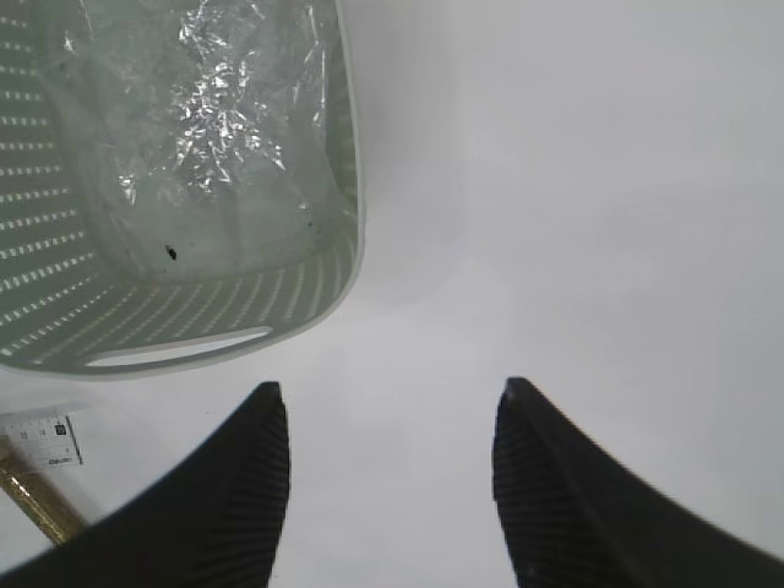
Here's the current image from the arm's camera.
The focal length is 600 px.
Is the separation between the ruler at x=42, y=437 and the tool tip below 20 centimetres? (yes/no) No.
